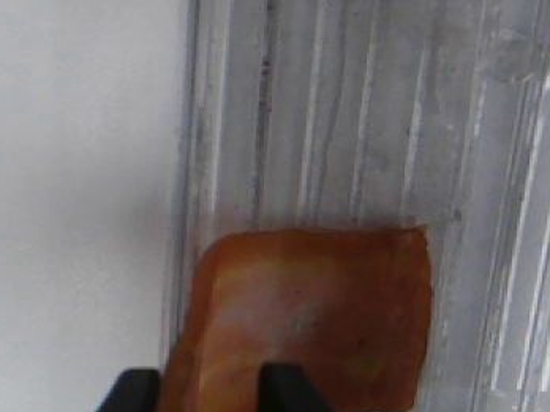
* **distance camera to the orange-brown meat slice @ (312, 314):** 17 centimetres
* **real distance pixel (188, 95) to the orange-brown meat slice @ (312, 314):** 5 centimetres
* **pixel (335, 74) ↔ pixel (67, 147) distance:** 6 centimetres
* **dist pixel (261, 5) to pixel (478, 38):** 4 centimetres
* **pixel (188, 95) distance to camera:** 16 centimetres
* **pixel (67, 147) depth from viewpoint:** 16 centimetres
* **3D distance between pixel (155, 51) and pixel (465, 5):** 6 centimetres
